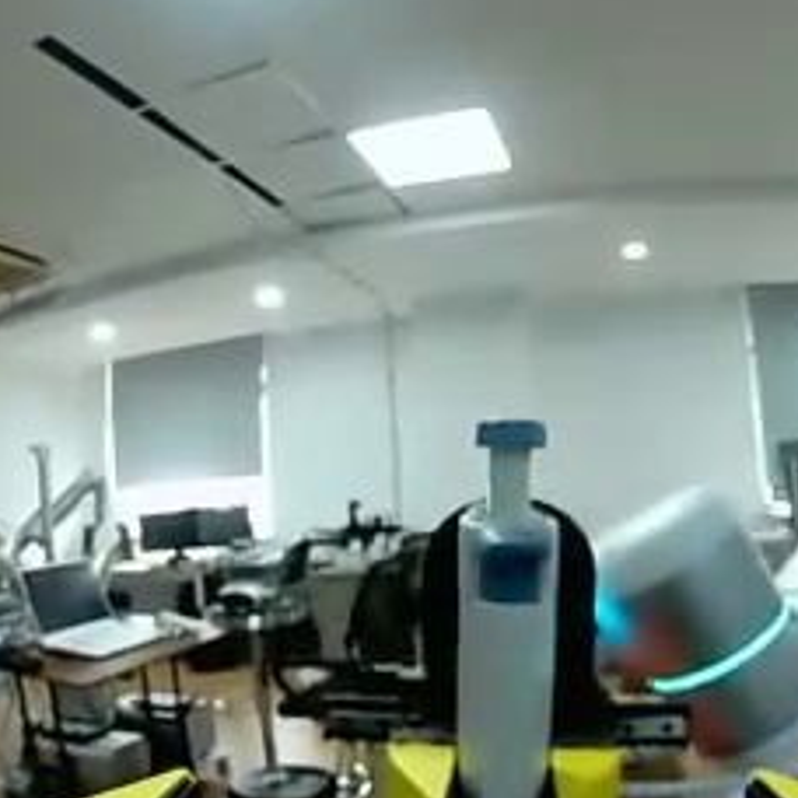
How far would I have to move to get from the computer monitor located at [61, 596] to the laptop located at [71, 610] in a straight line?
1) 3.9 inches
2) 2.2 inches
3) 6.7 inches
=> 2
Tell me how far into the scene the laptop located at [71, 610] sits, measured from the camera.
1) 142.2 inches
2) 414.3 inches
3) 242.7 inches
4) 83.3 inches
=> 4
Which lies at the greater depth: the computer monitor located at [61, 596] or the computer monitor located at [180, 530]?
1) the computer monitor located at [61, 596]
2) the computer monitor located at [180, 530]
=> 2
